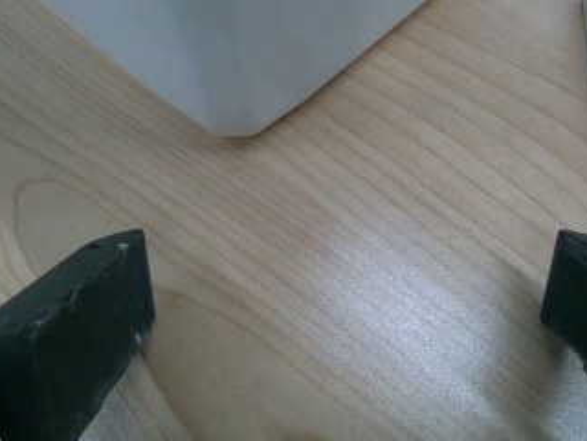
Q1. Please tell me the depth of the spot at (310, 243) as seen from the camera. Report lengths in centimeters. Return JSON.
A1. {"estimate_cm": 10.5}

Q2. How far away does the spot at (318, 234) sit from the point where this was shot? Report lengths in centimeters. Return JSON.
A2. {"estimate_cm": 10.6}

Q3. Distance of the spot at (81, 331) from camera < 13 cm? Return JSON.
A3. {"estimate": true}

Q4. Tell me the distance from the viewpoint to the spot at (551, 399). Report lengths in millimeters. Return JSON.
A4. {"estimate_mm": 86}

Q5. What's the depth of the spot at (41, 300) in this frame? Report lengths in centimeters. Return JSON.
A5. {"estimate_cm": 6.0}

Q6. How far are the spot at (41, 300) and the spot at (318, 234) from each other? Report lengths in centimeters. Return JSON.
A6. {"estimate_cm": 6.4}

